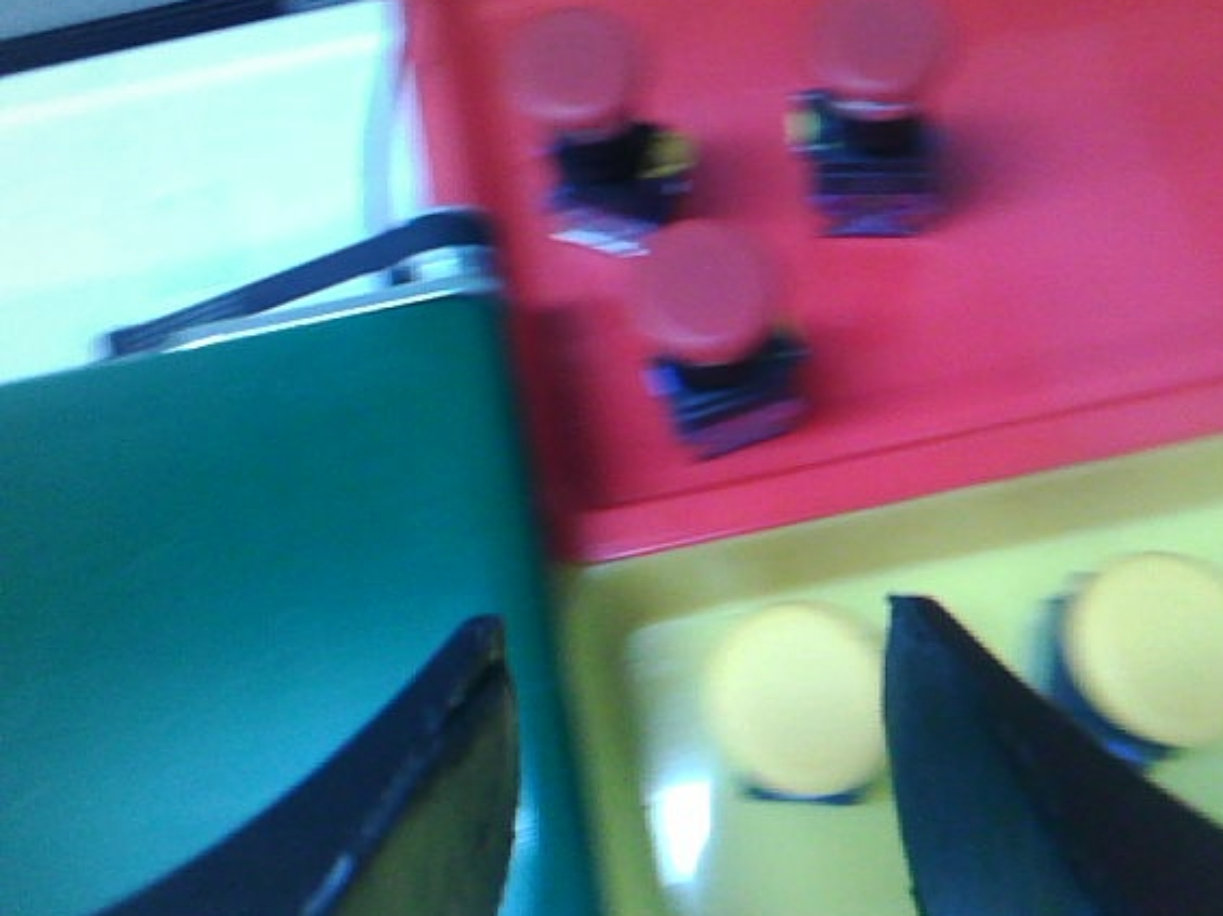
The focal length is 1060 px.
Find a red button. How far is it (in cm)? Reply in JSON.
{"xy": [704, 304], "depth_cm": 24.8}
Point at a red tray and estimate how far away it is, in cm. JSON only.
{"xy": [1152, 271], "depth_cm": 32.8}
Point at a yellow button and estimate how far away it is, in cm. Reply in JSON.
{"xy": [1165, 644], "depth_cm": 21.5}
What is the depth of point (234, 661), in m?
0.23
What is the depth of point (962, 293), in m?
0.33
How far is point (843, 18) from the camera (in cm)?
27.8
